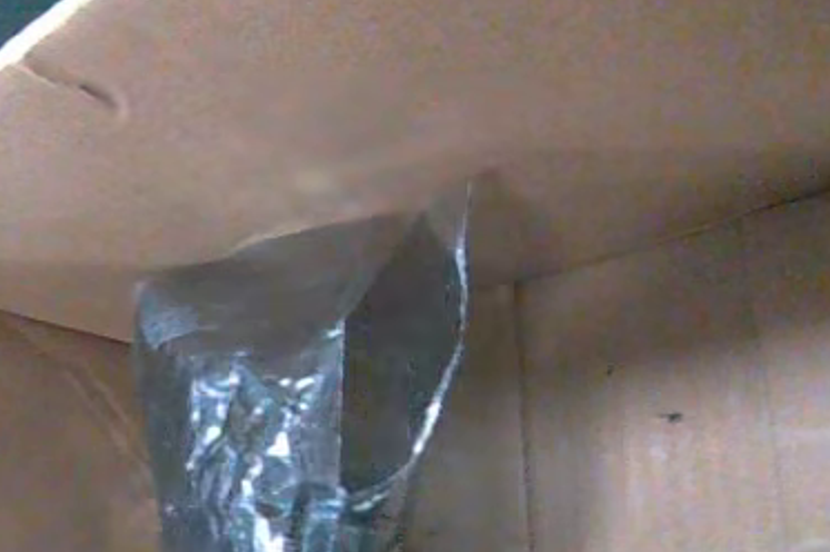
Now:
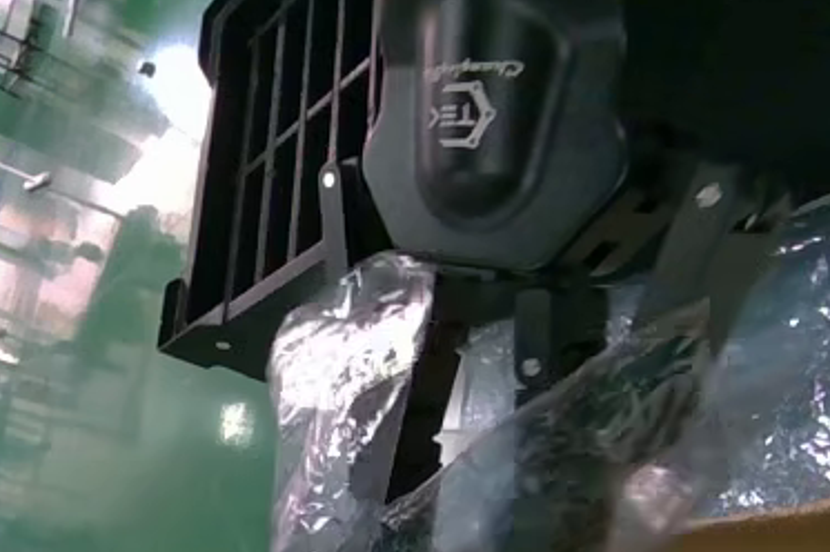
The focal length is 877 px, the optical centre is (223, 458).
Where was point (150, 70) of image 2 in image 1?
out of view
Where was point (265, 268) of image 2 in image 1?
out of view
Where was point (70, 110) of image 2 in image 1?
out of view
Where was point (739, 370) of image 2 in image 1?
out of view
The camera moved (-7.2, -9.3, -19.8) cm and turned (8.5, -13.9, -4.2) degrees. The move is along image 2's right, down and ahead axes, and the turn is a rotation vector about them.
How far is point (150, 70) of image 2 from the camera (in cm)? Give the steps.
In image 1: out of view, so can't triangulate
Depth: about 417.7 cm
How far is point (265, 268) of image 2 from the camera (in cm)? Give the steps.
In image 1: out of view, so can't triangulate
Depth: about 63.8 cm
